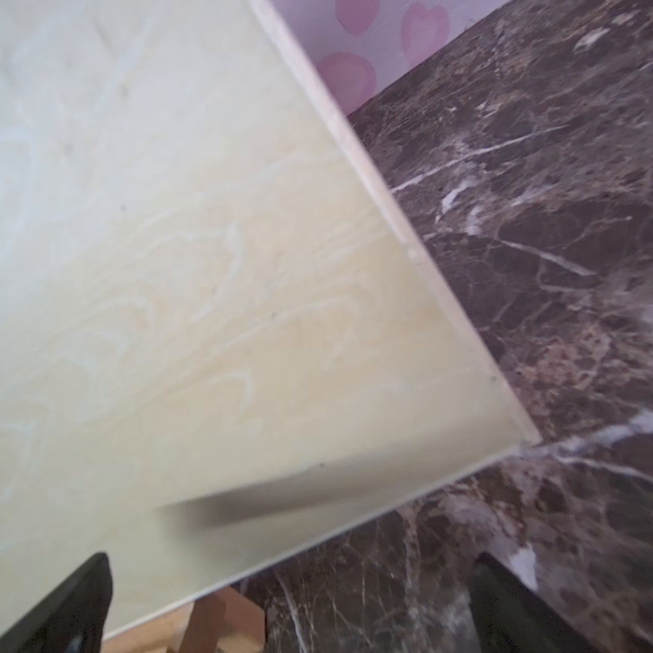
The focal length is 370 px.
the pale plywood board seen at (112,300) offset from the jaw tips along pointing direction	0.6 inches
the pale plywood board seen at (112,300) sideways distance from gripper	Left by 1.6 inches
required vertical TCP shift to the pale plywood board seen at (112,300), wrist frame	Up by 2.2 inches
